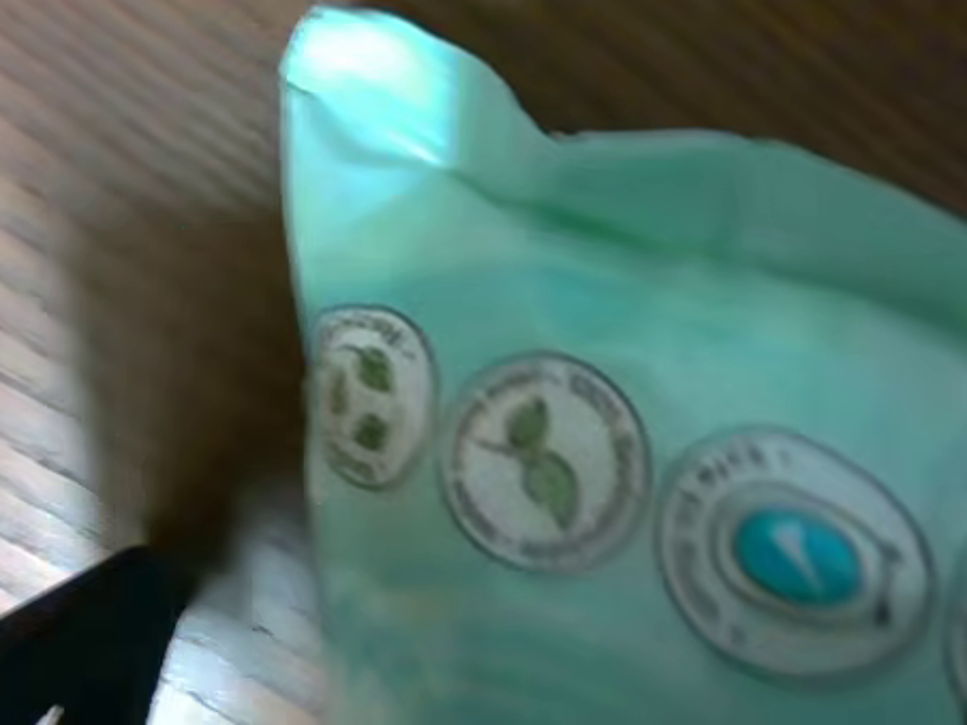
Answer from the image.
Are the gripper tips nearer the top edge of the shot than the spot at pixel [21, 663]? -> Yes.
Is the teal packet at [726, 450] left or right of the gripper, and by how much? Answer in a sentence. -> To line the gripper up with the teal packet at [726, 450], it needs to move 1.7 centimetres right.
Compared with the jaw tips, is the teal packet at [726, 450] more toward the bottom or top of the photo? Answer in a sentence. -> The teal packet at [726, 450] is nearer the top of the photo than the jaw tips.
